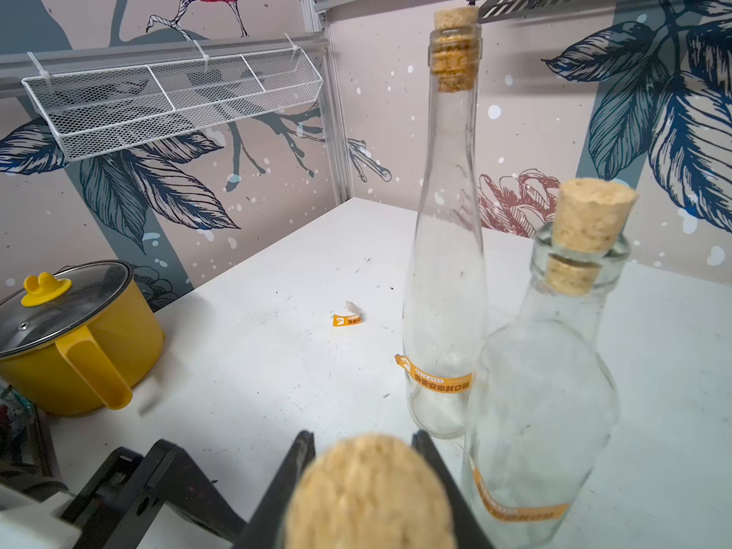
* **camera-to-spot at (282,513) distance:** 2.5 inches
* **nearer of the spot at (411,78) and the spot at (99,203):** the spot at (99,203)
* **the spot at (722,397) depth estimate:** 12.7 inches
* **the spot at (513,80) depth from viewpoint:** 20.9 inches
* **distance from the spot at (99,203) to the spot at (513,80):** 28.5 inches
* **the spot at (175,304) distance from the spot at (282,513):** 23.3 inches
